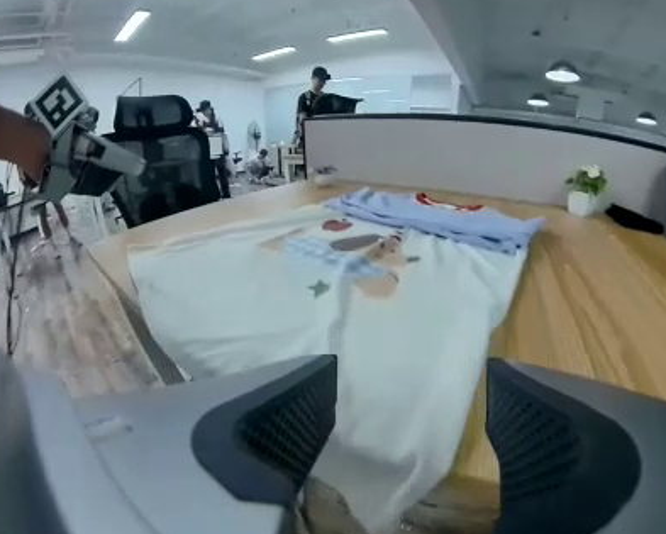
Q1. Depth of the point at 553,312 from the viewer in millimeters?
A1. 200 millimetres

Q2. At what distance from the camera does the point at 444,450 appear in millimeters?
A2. 124 millimetres

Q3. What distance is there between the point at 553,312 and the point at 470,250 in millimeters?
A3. 161 millimetres

